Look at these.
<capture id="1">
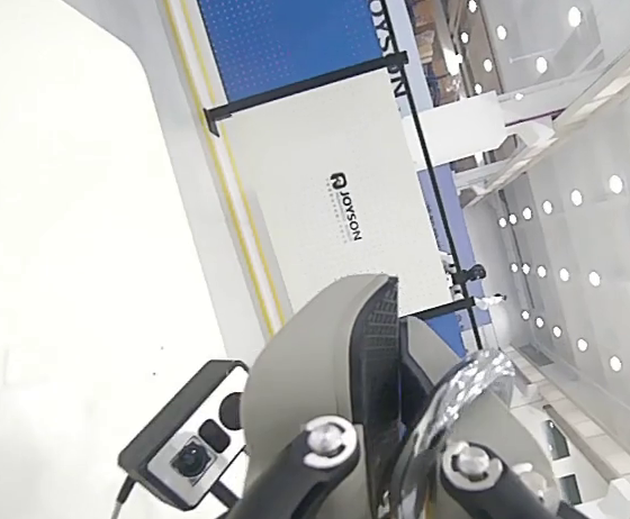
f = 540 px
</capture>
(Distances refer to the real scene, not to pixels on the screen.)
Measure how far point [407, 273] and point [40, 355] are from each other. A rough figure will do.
2.9 metres.
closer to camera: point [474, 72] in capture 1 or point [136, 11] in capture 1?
Point [136, 11] in capture 1.
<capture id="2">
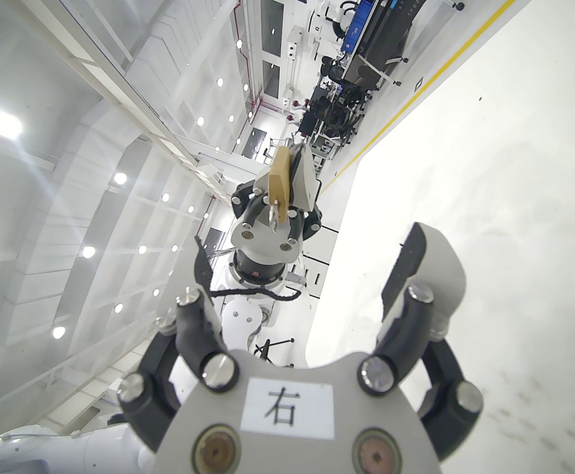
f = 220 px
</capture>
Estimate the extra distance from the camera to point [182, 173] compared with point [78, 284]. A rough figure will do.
1.8 metres.
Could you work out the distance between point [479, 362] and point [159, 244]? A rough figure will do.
5.9 metres.
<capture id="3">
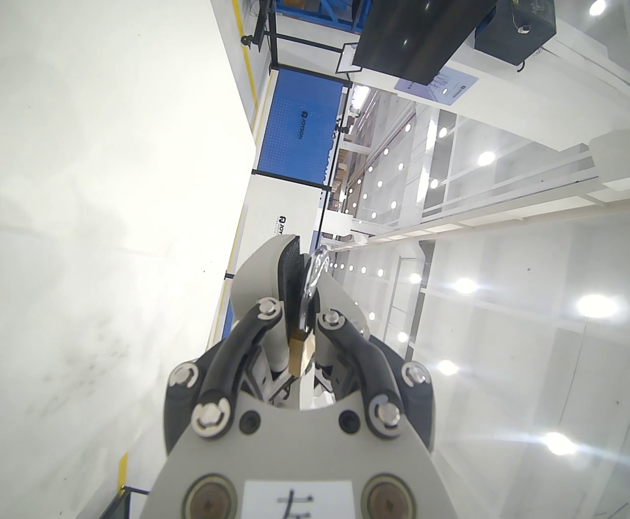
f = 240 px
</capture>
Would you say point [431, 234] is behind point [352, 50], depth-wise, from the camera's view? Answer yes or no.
Yes.
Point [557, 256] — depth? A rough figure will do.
4.9 metres.
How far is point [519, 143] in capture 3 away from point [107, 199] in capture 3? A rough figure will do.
7.6 metres.
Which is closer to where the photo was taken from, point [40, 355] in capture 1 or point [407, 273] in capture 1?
Point [40, 355] in capture 1.
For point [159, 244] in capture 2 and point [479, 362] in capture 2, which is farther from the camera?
Point [159, 244] in capture 2.
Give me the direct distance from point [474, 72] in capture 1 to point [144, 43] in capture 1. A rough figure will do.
6.7 metres.
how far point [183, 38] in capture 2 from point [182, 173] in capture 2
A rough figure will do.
2.6 metres.
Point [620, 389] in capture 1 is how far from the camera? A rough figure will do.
7.6 metres.
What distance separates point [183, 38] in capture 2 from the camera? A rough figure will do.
3.4 metres.
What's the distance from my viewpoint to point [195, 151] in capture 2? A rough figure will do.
4.8 metres.
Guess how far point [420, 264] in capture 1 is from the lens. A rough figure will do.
3.2 metres.
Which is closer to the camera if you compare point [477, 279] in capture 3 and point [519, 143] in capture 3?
Point [519, 143] in capture 3.
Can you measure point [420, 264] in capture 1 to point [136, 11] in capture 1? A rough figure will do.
1.9 metres.
